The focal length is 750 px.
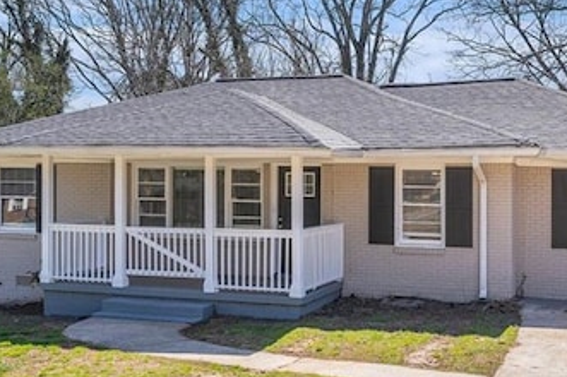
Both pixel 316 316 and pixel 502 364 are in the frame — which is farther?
pixel 316 316

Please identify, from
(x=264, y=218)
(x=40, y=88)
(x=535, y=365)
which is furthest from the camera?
(x=40, y=88)

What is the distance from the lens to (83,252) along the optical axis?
1309 centimetres

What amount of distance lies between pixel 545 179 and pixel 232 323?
5.83m

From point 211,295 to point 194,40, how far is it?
831 inches

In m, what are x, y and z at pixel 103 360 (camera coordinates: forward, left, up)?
(9.08, 2.14, -2.05)

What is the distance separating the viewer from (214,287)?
39.5 ft

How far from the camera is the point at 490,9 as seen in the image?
28.5 meters

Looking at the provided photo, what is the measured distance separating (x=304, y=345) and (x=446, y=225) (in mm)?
4006

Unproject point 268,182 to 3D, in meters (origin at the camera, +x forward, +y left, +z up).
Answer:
(13.75, 0.28, 0.11)

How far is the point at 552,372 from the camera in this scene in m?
8.09

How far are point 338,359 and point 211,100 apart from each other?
7.05 m

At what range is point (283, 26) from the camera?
32190 mm

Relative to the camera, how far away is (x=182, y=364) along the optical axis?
29.0ft

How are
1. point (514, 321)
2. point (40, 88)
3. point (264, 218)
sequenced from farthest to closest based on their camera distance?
point (40, 88)
point (264, 218)
point (514, 321)

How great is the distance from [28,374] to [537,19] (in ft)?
79.0

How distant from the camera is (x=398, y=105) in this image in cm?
1491

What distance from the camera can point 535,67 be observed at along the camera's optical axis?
88.5 feet

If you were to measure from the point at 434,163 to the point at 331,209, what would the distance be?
204 centimetres

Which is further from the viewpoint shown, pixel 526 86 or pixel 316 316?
pixel 526 86

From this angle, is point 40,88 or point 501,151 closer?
point 501,151

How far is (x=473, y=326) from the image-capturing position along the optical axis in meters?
10.6

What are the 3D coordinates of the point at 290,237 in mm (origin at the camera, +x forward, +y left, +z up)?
(11602, -110, -750)
